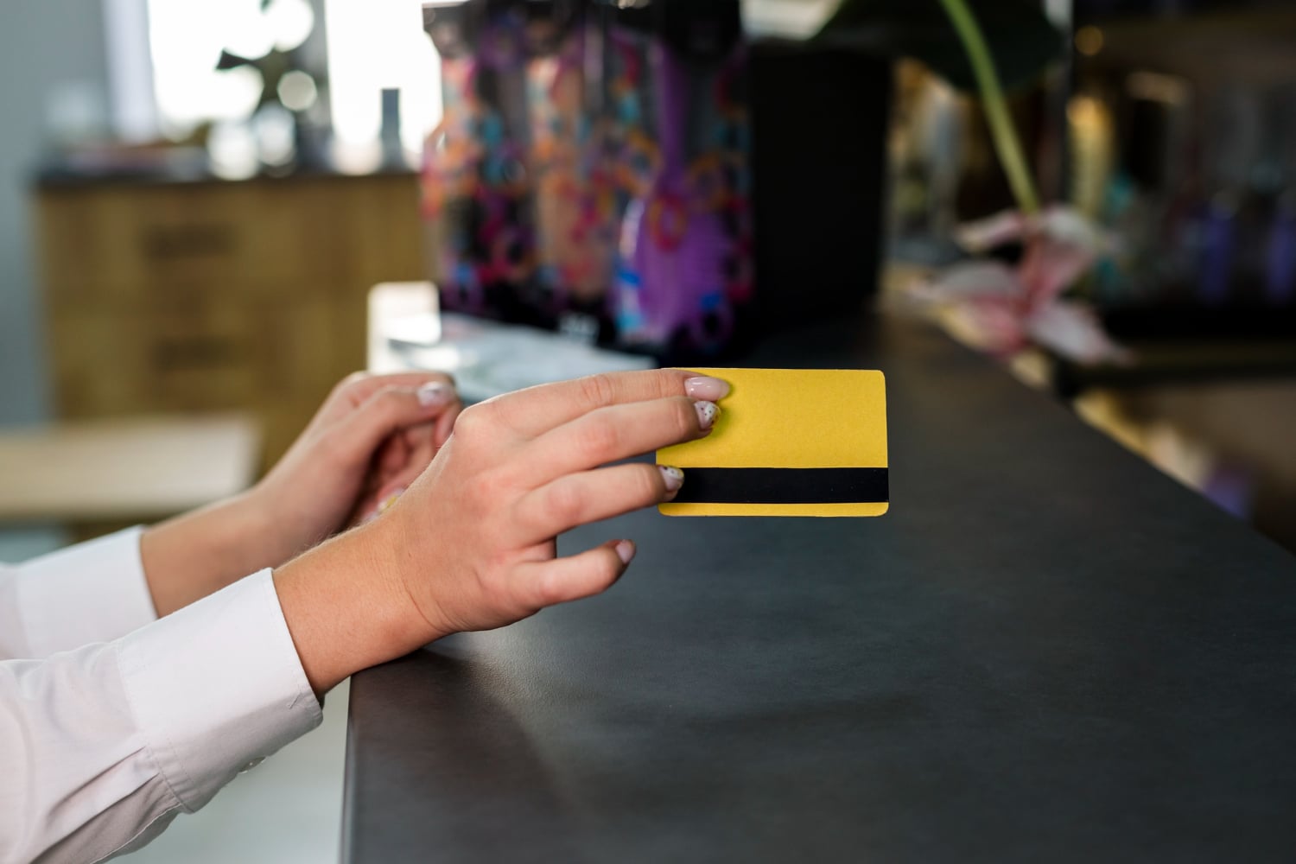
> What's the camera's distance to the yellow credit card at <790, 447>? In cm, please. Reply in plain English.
The distance from the camera to the yellow credit card at <790, 447> is 66.6 cm.
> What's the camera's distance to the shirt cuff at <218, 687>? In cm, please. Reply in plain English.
The distance from the camera to the shirt cuff at <218, 687> is 70.0 cm.
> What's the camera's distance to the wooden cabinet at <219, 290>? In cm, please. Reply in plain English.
The distance from the camera to the wooden cabinet at <219, 290> is 335.5 cm.
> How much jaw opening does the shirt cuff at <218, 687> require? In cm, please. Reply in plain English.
The real width of the shirt cuff at <218, 687> is roughly 9.4 cm.
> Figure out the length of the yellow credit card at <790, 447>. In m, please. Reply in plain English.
The actual length of the yellow credit card at <790, 447> is close to 0.085 m.
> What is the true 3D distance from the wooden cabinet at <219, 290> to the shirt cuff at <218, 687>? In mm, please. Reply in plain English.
The distance of the wooden cabinet at <219, 290> from the shirt cuff at <218, 687> is about 2752 mm.
